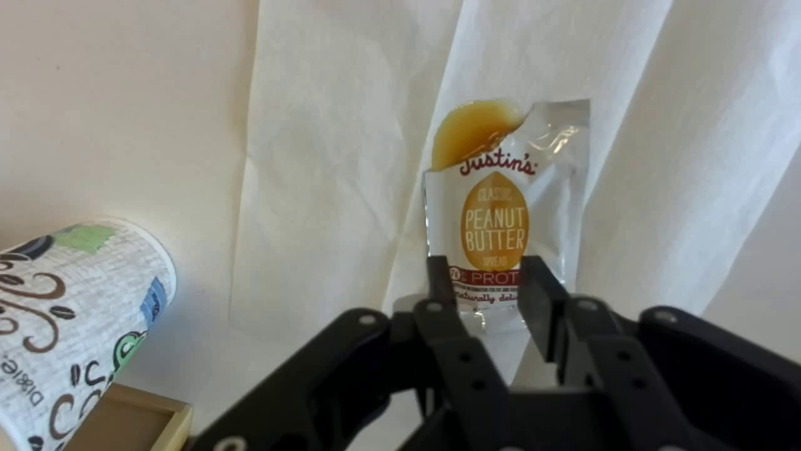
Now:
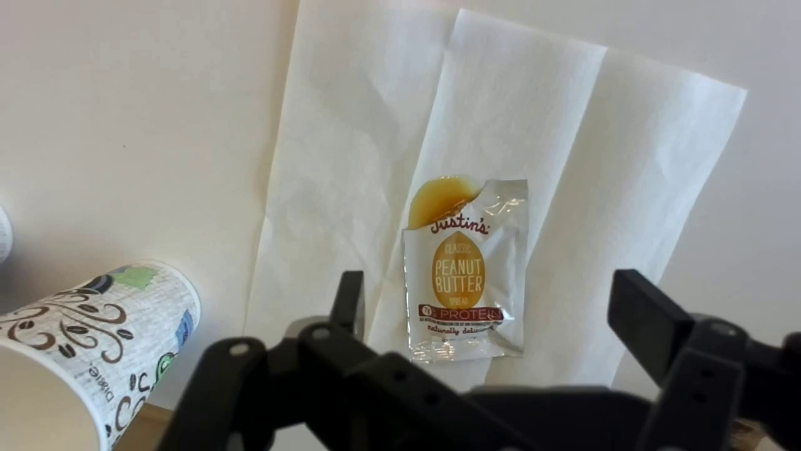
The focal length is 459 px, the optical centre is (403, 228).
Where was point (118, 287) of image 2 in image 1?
[58, 250]
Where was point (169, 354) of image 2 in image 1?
[133, 334]
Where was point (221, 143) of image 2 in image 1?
[182, 60]
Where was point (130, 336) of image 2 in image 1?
[70, 314]
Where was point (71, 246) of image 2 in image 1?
[9, 202]
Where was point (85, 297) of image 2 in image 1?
[8, 264]
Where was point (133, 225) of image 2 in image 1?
[82, 173]
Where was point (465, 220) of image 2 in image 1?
[505, 157]
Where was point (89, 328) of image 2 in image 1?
[6, 307]
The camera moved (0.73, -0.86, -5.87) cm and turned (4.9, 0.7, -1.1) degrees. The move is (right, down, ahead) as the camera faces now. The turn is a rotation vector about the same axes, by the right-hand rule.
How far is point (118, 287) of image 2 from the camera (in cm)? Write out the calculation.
Same point in image 1: (58, 250)
Lens distortion: small
Without the rotation = (58, 250) rotated by (-4.9, -0.7, 1.1) degrees = (46, 283)
Parallax in x = 46 - 118 = -72 px
Pixels from centre = 46 - 403 = -357 px
Depth = (focal length * move right - pixels from centre * move ahead) / parallax = (459 * 0.73 - (-357) * (-5.87)) / (-72) = (335.07 - 2095.59) / (-72) = -1760.52 / (-72) = 24.5 cm
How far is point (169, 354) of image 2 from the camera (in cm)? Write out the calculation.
Same point in image 1: (133, 334)
Lens distortion: small
Without the rotation = (133, 334) rotated by (-4.9, -0.7, 1.1) degrees = (116, 372)
Parallax in x = 116 - 169 = -53 px
Pixels from centre = 116 - 403 = -287 px
Depth = (focal length * move right - pixels from centre * move ahead) / parallax = (459 * 0.73 - (-287) * (-5.87)) / (-53) = (335.07 - 1684.69) / (-53) = -1349.62 / (-53) = 25.5 cm
